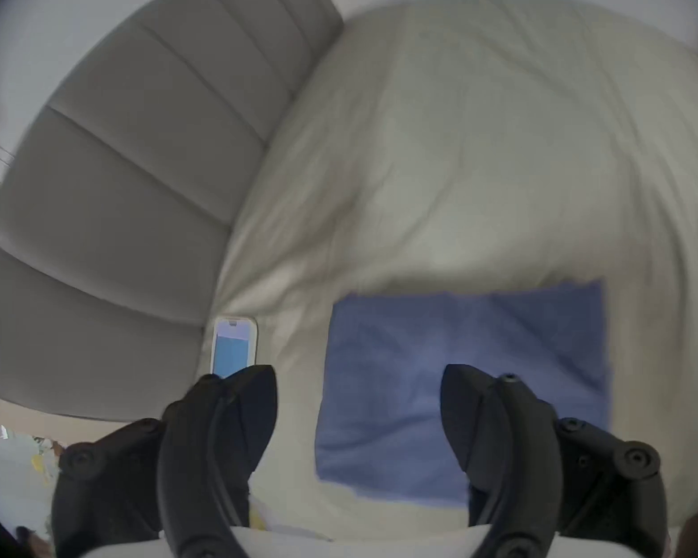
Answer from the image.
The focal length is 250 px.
Query: Work out how far the spot at pixel <456, 244> is from the camera's viewpoint. (Unit: inches) Leave out the unit.
Result: 8.9
Query: i need the depth for the spot at pixel <196, 138>
(Unit: inches) Leave out the unit.
Result: 11.0
Query: Could you work out the distance between the spot at pixel <456, 244> and the spot at pixel <225, 230>? (Unit: inches) Leave out the unit.
Result: 12.9
Query: Estimate how far from the lens the spot at pixel <383, 382> is. (Unit: inches) Leave out the unit.
Result: 8.3
